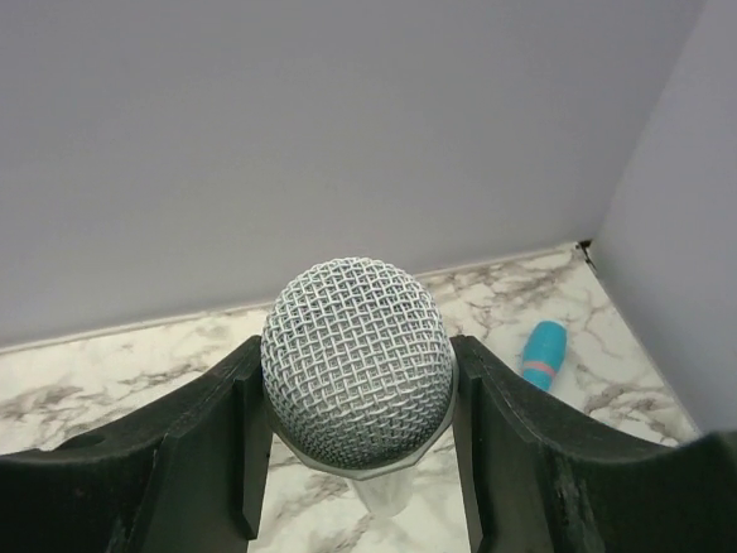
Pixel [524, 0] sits 43.3 cm from the camera.
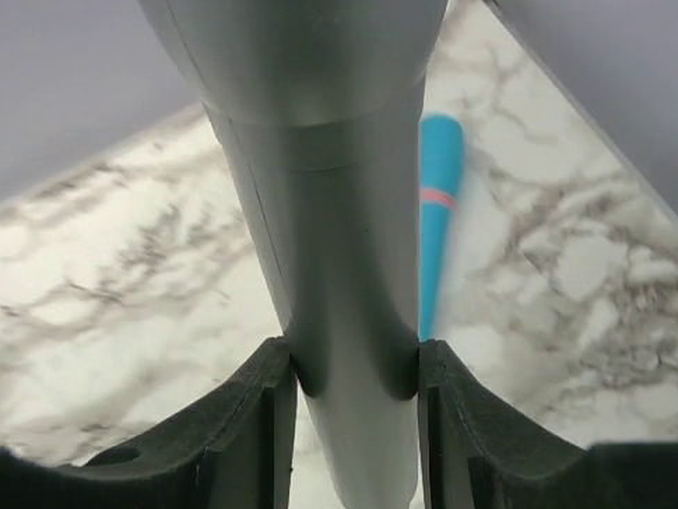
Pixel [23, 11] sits 35.9 cm from the camera.
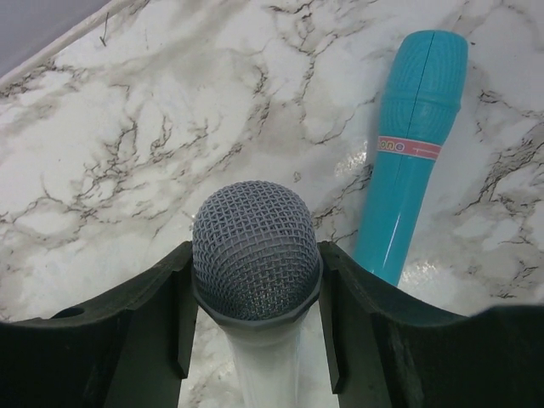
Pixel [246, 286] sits 11.1 cm from the camera.
